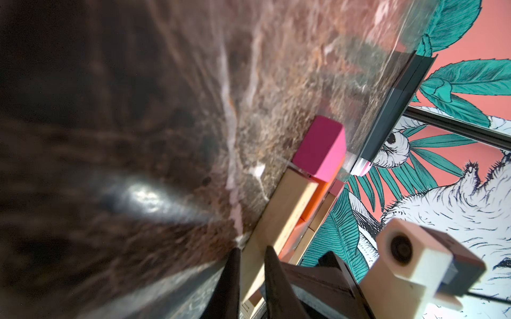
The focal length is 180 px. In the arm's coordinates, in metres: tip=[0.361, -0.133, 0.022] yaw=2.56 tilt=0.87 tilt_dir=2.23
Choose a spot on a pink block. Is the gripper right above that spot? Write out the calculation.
Pink block: at (318, 157)
Where the gripper would land: (246, 250)
Offset right in the image ≈ 0.045 m
Offset up in the image ≈ 0.039 m
Image right, in the arm's axes = (cos(yaw), sin(yaw)) = (cos(2.56), sin(2.56)) = (-0.836, 0.549)
Image up, in the arm's axes = (-sin(yaw), cos(yaw)) = (-0.549, -0.836)
Move = offset right * image right + offset up * image up = 0.045 * (-0.836, 0.549) + 0.039 * (-0.549, -0.836) = (-0.059, -0.008) m
New position = tip + move = (0.361, -0.133) + (-0.059, -0.008) = (0.302, -0.141) m
Distance to move = sqrt((-0.059)^2 + (-0.008)^2) = 0.060 m
Lined up (within 0.02 m)? 0.060 >= 0.02, so no
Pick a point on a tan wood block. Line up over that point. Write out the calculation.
Tan wood block: at (329, 202)
Where the gripper would land: (246, 250)
Offset right in the image ≈ 0.225 m
Offset up in the image ≈ -0.193 m (as if seen from straight overhead; perspective puts the point's pixel above the landing spot)
Image right, in the arm's axes = (cos(yaw), sin(yaw)) = (cos(2.56), sin(2.56)) = (-0.836, 0.549)
Image up, in the arm's axes = (-sin(yaw), cos(yaw)) = (-0.549, -0.836)
Move = offset right * image right + offset up * image up = 0.225 * (-0.836, 0.549) + (-0.193) * (-0.549, -0.836) = (-0.082, 0.285) m
New position = tip + move = (0.361, -0.133) + (-0.082, 0.285) = (0.279, 0.152) m
Distance to move = sqrt((-0.082)^2 + 0.285^2) = 0.297 m
Lined up to begin with (within 0.02 m)? 0.297 >= 0.02, so no
